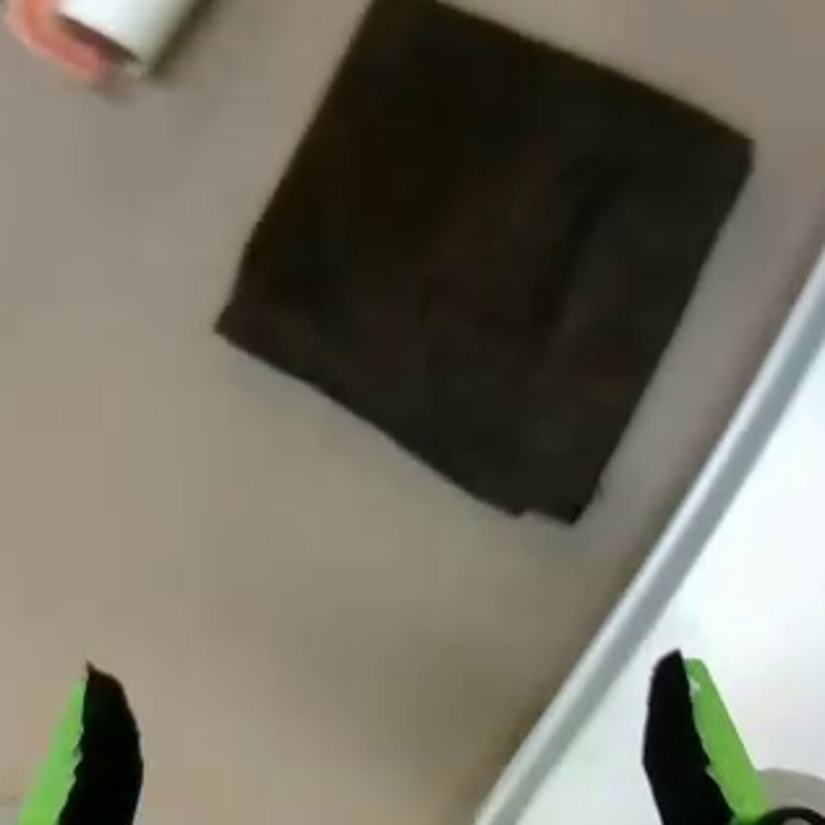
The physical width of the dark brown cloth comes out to 16.0 centimeters.
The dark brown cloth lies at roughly 34.5 centimeters from the camera.
